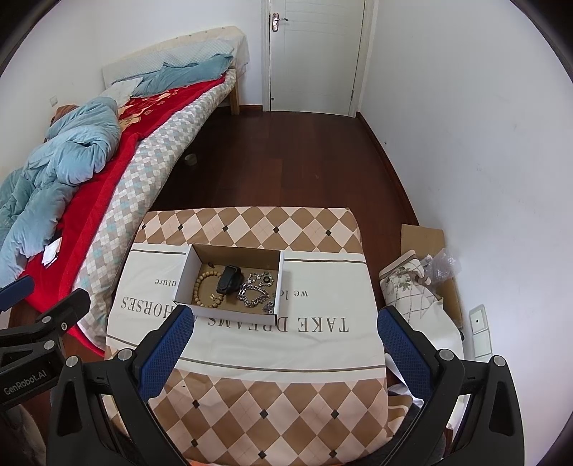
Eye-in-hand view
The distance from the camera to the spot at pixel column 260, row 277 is 0.437 metres.
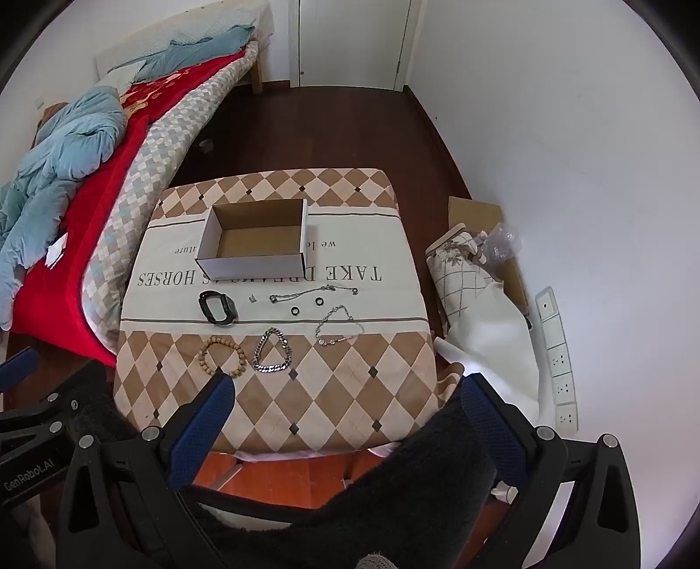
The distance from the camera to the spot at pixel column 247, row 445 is 0.337 metres.
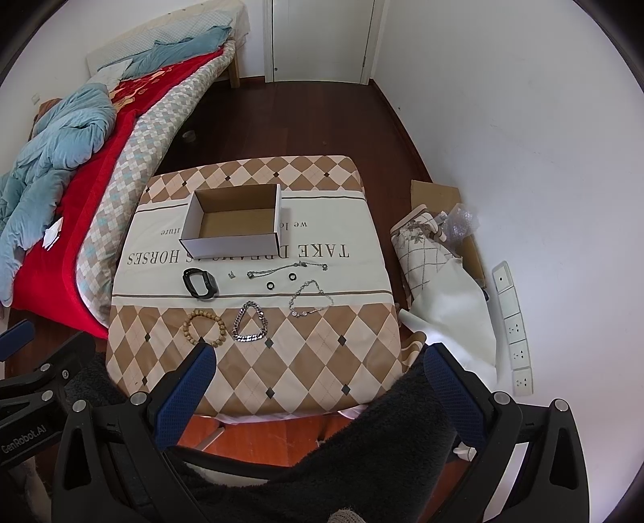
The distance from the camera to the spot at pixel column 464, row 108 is 0.732 metres.
